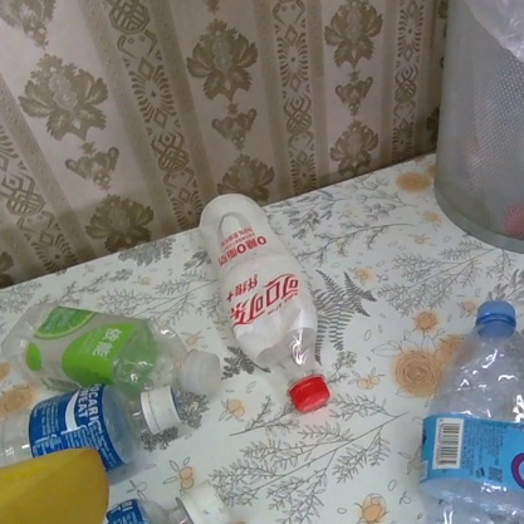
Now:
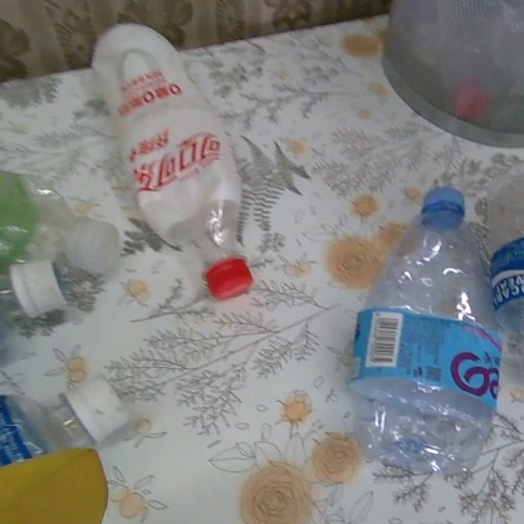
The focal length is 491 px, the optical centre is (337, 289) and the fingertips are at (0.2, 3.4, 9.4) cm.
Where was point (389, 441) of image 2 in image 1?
out of view
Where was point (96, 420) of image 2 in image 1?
[204, 519]
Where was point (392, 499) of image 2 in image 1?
out of view
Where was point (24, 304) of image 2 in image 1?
[149, 424]
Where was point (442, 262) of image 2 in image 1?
[498, 368]
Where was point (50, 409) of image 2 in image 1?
[169, 510]
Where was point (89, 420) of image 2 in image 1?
[199, 520]
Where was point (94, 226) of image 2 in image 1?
[201, 357]
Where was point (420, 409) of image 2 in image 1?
[485, 508]
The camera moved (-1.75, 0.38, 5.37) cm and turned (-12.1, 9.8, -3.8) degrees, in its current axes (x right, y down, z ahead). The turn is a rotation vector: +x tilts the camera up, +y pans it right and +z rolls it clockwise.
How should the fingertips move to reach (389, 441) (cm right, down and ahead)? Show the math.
Same point in image 1: out of view, so can't triangulate
Depth ≈ 29.0 cm
Right of the camera = (x − centre x) × depth ÷ focal length = (389 − 337) × 29.0 ÷ 491 = 3.1 cm
Down from the camera = (y − centre y) × depth ÷ focal length = (441 − 289) × 29.0 ÷ 491 = 9.0 cm
Offset = (right, down, depth) − fingertips = (3.1, 9.0, 29.0) − (0.2, 3.4, 9.4) = (2.9, 5.6, 19.6) cm
If I closed now, would that point be between the fingertips? no
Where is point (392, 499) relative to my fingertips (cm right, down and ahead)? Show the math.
Same point in image 1: out of view, so can't triangulate
Depth ≈ 28.6 cm
Right of the camera = (x − centre x) × depth ÷ focal length = (392 − 337) × 28.6 ÷ 491 = 3.2 cm
Down from the camera = (y − centre y) × depth ÷ focal length = (499 − 289) × 28.6 ÷ 491 = 12.2 cm
Offset = (right, down, depth) − fingertips = (3.2, 12.2, 28.6) − (0.2, 3.4, 9.4) = (3.0, 8.8, 19.2) cm
If I closed now, would that point be between the fingertips? no
